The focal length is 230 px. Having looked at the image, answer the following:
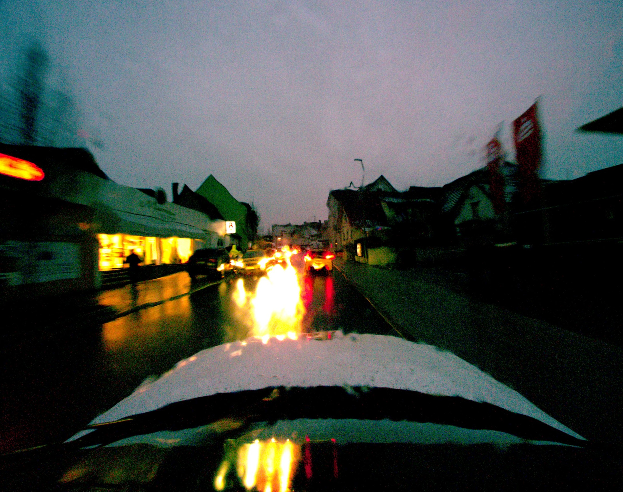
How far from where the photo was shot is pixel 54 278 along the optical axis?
8.77 metres

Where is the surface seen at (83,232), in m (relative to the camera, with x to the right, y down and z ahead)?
(-9.87, -0.52, 9.89)

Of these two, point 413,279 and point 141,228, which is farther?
point 141,228

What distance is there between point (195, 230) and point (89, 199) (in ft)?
26.4

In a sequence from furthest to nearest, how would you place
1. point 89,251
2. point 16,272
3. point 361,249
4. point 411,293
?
point 361,249
point 89,251
point 16,272
point 411,293

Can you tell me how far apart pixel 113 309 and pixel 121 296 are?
9.09 ft

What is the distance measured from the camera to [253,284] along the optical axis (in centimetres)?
1404

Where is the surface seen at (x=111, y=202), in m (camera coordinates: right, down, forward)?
(-9.82, -2.00, 11.20)

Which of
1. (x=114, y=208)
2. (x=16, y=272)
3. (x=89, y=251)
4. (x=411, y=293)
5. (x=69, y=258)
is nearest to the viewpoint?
(x=411, y=293)

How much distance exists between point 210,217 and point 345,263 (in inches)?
536

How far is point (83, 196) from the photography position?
978cm

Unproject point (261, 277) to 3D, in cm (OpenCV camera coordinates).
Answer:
(-329, 196, 1421)

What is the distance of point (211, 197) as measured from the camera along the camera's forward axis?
37486 mm

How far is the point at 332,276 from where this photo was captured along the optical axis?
1313 centimetres

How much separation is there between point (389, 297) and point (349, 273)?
612cm

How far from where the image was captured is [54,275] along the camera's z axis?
8780 millimetres

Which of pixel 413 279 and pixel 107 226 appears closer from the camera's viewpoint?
pixel 413 279

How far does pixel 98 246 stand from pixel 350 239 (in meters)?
25.8

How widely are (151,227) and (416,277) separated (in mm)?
13535

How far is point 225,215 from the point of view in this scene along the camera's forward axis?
38233 mm

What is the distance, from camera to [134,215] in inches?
469

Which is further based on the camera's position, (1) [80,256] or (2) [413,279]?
(1) [80,256]

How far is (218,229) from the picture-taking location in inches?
962
